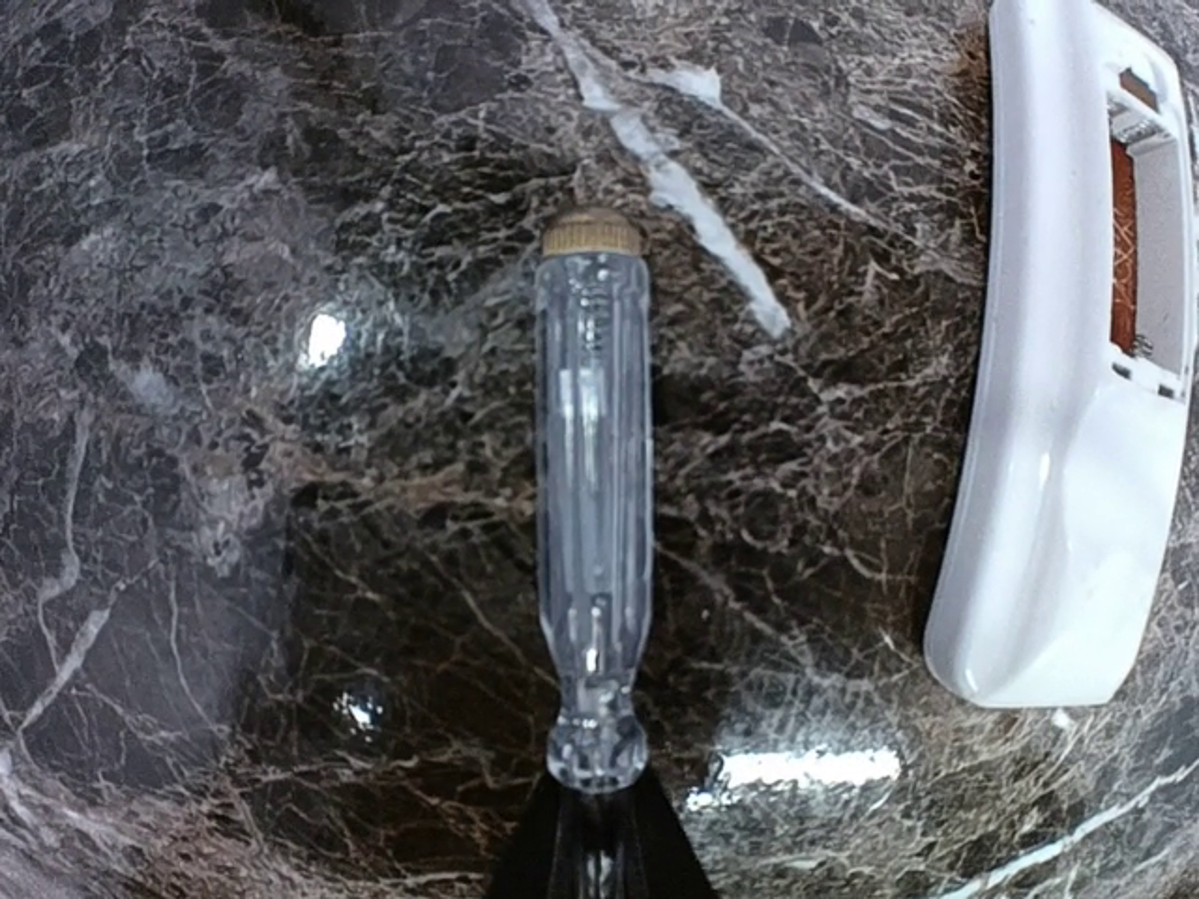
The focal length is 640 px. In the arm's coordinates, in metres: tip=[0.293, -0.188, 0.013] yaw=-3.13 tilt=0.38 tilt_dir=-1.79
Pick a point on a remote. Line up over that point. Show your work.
Remote: at (1068, 375)
Where the gripper would land: (599, 792)
Error right in the image ≈ 0.070 m
Error up in the image ≈ 0.064 m
Image right, in the arm's axes = (cos(yaw), sin(yaw)) = (cos(-3.13), sin(-3.13)) = (-1.000, -0.012)
Image up, in the arm's axes = (-sin(yaw), cos(yaw)) = (0.012, -1.000)
Move = error right · image right + error up · image up = 0.070 · (-1.000, -0.012) + 0.064 · (0.012, -1.000) = (-0.069, -0.065) m
Goal = tip + move = (0.293, -0.188) + (-0.069, -0.065) = (0.224, -0.253) m
Length of the move = √((-0.069)² + (-0.065)²) = 0.095 m
Lined up to begin with (within 0.02 m)? 0.095 ≥ 0.02, so no
